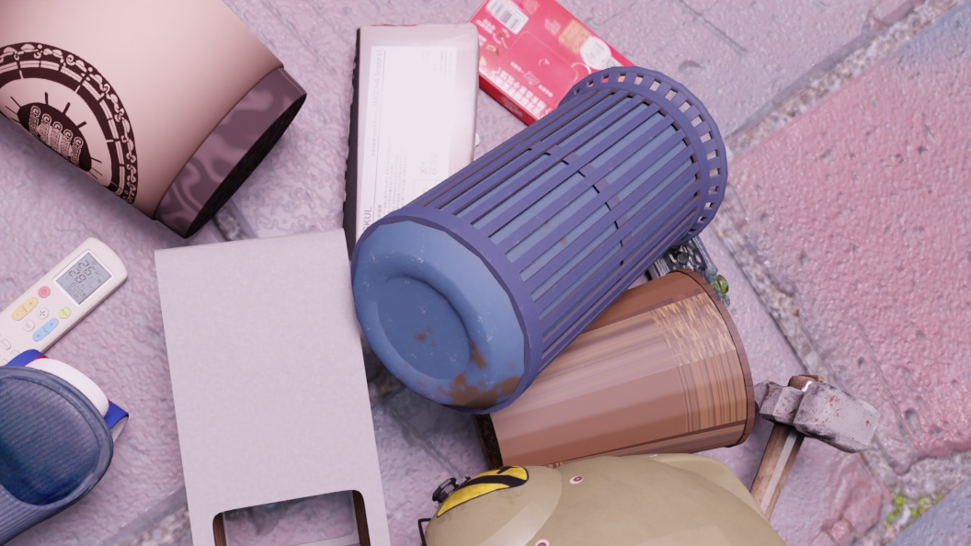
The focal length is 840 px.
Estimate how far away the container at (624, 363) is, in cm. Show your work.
Endpoints: (475, 417), (750, 370)
Real size ≈ 19.8 cm
Size in pixels = √((750 - 475)² + (417 - 370)²) = 279 px
Depth = focal length · real size / size in pixels = 840 · 19.8 / 279 = 59.6 cm
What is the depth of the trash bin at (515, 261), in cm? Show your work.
Endpoints: (375, 356), (714, 121)
Real size ≈ 26.3 cm
Size in pixels = √((714 - 375)² + (356 - 121)²) = 412 px
Depth = focal length · real size / size in pixels = 840 · 26.3 / 412 = 53.6 cm
